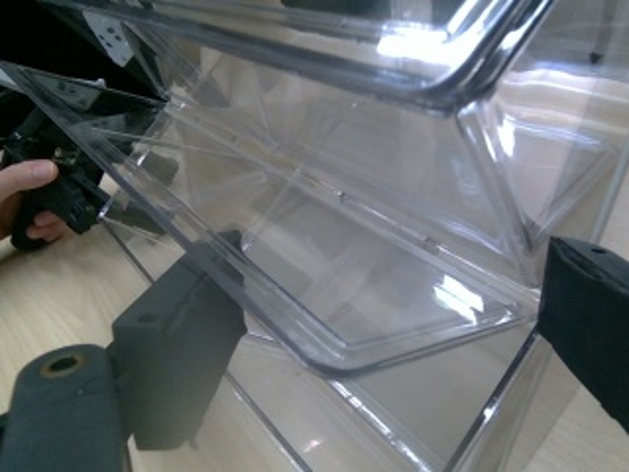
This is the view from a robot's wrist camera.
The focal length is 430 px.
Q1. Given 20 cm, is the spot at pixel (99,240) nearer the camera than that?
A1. no

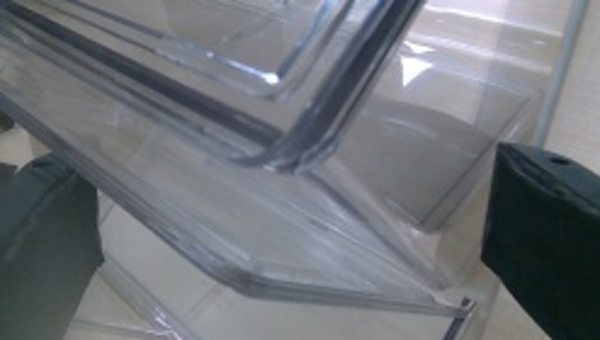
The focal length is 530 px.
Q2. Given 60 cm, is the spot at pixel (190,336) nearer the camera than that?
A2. yes

